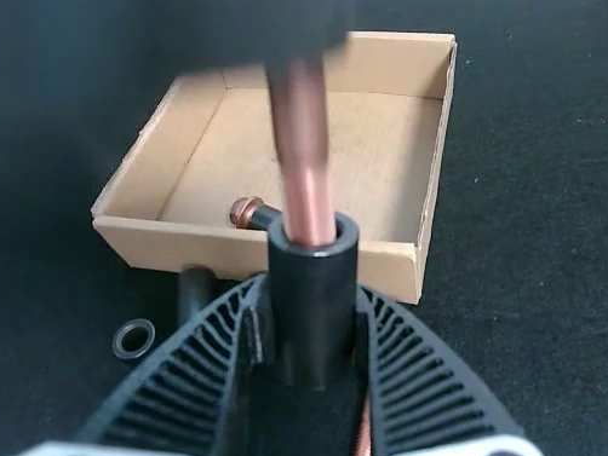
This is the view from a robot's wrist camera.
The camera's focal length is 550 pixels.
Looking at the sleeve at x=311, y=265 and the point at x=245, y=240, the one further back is the point at x=245, y=240.
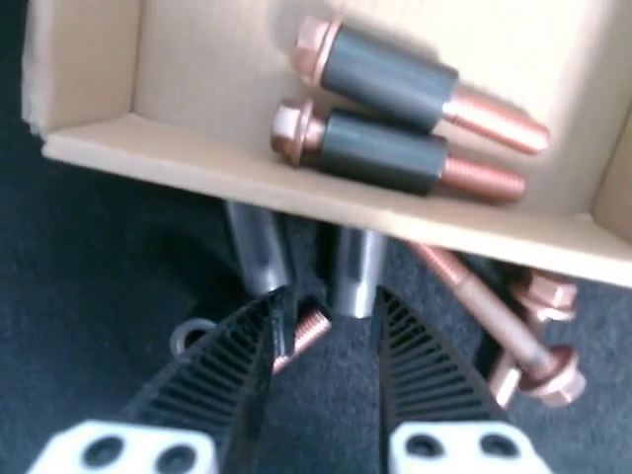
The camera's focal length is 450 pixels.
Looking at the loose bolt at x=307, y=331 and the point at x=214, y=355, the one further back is the loose bolt at x=307, y=331.
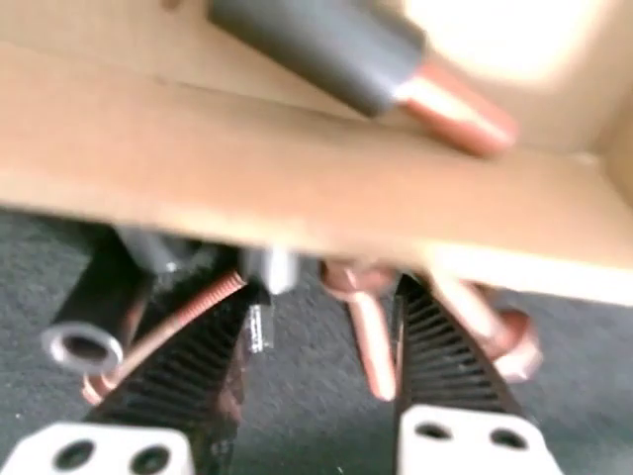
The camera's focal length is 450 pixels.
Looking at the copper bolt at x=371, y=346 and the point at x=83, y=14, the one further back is the copper bolt at x=371, y=346.
